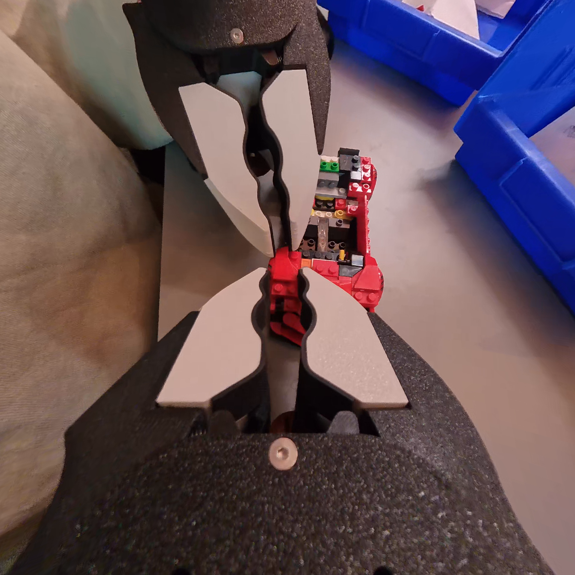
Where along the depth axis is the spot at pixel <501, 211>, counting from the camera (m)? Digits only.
0.203
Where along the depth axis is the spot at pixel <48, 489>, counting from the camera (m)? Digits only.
0.126
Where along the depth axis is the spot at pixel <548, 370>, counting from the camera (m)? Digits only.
0.166
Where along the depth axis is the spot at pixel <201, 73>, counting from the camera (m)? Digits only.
0.121
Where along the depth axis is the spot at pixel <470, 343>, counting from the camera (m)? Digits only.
0.169
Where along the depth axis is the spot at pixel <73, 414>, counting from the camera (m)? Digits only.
0.135
